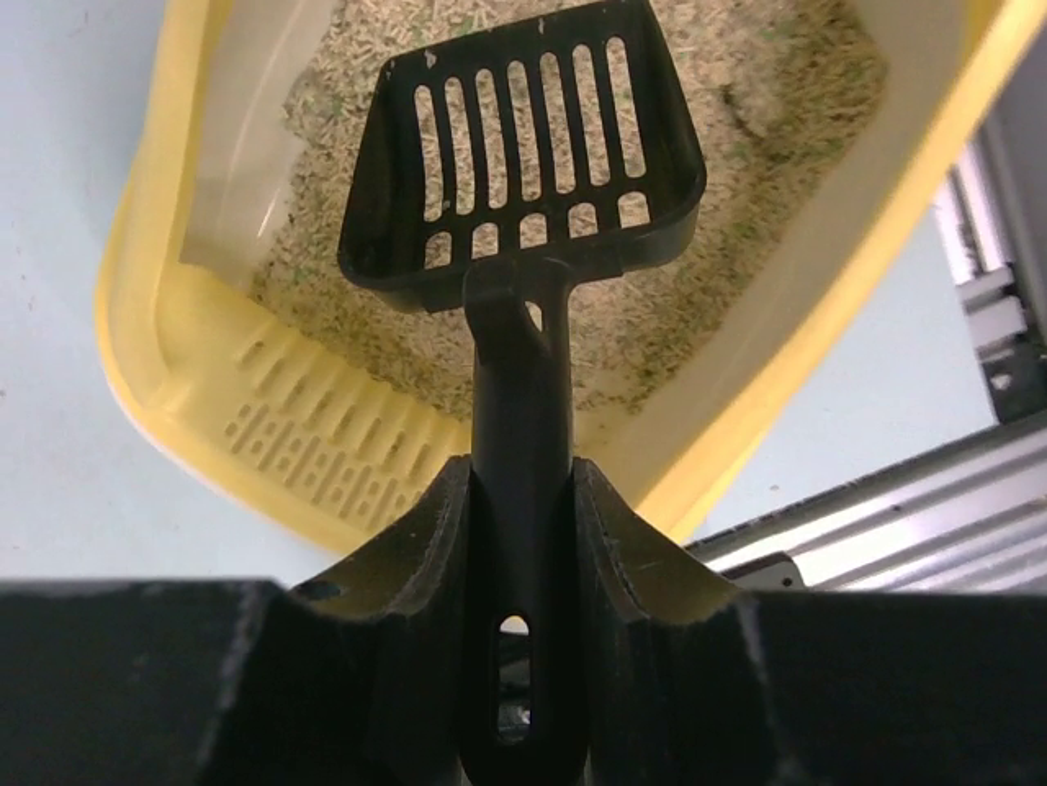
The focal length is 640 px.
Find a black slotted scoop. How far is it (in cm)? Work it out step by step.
Position in the image: (386, 230)
Edge pixels: (348, 203), (689, 118)
Size in pixels = √((689 - 348)² + (203 - 118)²) = 351 px
Real size ≈ 9.7 cm
Depth = focal length × real size / size in pixels = 640 × 9.7 / 351 = 17.7 cm
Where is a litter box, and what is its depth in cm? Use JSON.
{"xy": [259, 410], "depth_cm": 26.8}
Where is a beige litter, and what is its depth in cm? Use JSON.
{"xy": [779, 74], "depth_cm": 29.7}
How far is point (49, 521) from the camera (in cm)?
38.1
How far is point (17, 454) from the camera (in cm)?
37.1
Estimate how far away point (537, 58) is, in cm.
19.0
